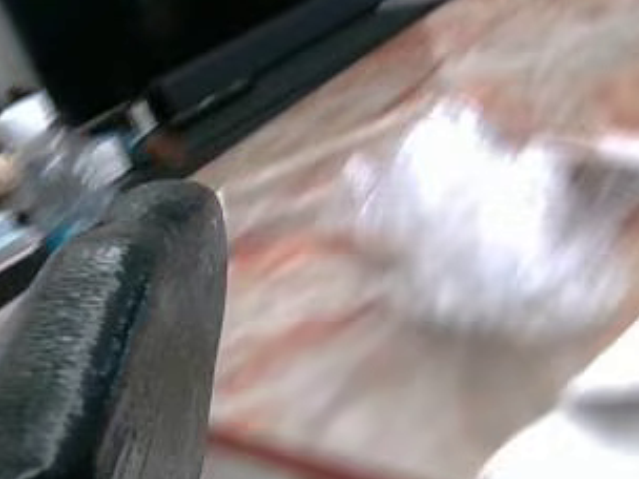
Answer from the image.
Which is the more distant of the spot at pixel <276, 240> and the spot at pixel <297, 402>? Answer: the spot at pixel <276, 240>
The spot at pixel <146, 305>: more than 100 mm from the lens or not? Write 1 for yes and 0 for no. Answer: 0
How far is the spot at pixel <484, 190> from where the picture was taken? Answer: 311 mm
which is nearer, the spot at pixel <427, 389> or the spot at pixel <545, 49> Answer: the spot at pixel <427, 389>
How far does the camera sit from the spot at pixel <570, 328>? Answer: 281 mm
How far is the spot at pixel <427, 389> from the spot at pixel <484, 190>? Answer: 77 mm
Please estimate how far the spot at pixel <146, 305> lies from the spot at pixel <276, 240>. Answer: 408 mm
